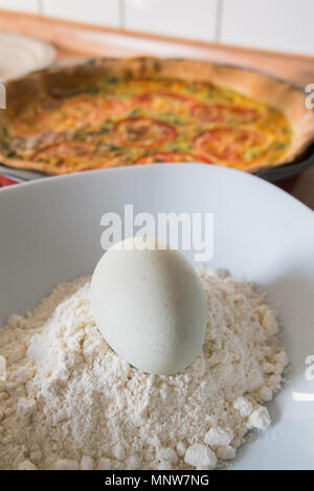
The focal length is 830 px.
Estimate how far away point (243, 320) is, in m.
0.405
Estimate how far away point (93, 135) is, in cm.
61.3
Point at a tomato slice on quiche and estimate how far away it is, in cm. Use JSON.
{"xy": [230, 145], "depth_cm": 60.0}
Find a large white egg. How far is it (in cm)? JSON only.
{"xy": [149, 305], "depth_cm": 37.3}
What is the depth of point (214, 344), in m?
0.389
